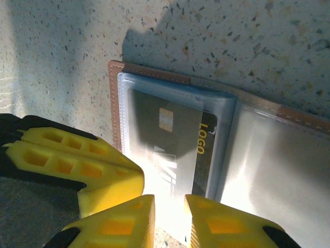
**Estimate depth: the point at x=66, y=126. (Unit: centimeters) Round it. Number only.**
12

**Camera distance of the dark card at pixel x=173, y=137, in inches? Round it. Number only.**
4

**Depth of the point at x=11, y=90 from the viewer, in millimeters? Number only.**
301

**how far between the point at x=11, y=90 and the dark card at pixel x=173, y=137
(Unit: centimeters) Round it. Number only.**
30

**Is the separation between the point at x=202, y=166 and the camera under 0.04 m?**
No

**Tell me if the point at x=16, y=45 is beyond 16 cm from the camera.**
Yes

